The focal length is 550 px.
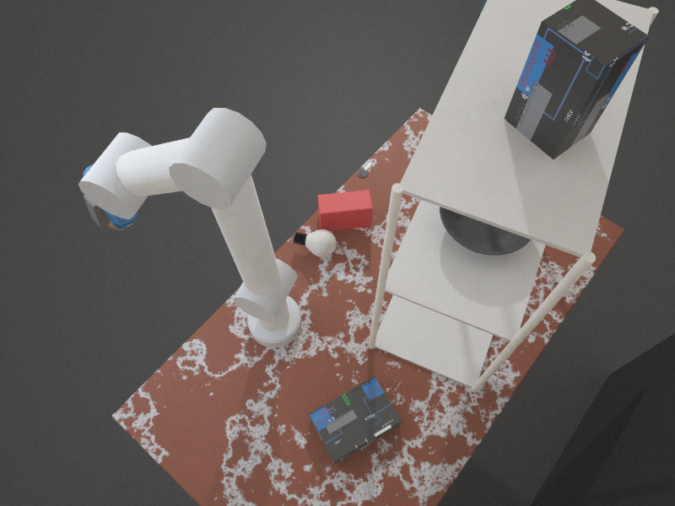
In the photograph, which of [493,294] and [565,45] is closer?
[565,45]

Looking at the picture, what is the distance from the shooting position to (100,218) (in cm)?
93.9

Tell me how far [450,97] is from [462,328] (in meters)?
0.550

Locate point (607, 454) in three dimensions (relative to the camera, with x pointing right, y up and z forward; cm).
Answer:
(58.7, -43.9, 119.4)

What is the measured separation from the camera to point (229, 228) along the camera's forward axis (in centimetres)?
72.0

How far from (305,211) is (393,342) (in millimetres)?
958

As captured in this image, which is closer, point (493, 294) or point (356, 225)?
point (493, 294)

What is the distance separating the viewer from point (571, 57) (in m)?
0.522

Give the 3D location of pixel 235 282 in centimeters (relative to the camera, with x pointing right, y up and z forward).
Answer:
(-33.5, -9.9, 181.3)

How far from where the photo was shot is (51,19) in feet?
7.920

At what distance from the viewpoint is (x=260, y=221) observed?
29.30 inches

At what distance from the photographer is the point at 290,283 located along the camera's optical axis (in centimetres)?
94.3

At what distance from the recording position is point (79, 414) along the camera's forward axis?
5.293ft

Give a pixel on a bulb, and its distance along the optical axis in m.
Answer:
(317, 242), 1.121 m

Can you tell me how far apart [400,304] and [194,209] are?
42.66 inches

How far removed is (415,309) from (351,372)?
181 millimetres

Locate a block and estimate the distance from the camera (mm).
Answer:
(345,210), 1133 mm

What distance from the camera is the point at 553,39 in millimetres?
527

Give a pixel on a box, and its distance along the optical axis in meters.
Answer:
(572, 74), 0.532 meters
